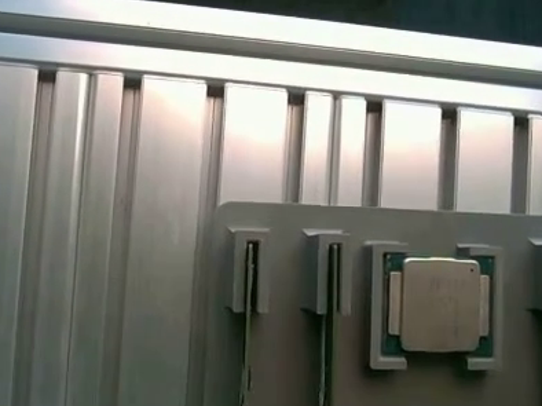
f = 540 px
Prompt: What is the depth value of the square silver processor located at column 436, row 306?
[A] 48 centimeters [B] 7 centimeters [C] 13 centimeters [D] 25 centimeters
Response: [D] 25 centimeters

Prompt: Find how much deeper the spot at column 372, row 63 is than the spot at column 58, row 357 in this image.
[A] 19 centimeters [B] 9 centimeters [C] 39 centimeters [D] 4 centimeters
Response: [D] 4 centimeters

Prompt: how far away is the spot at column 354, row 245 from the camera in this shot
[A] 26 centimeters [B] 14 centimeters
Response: [A] 26 centimeters

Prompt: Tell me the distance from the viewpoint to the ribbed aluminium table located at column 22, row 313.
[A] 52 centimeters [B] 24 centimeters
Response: [B] 24 centimeters

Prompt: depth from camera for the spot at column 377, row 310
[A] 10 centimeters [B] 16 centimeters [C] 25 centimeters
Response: [C] 25 centimeters

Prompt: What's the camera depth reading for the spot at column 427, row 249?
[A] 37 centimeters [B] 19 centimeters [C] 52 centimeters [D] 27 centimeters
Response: [D] 27 centimeters

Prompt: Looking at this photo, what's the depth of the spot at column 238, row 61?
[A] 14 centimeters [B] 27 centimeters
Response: [B] 27 centimeters

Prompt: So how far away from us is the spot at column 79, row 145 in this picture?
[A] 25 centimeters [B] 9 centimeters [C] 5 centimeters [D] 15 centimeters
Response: [A] 25 centimeters

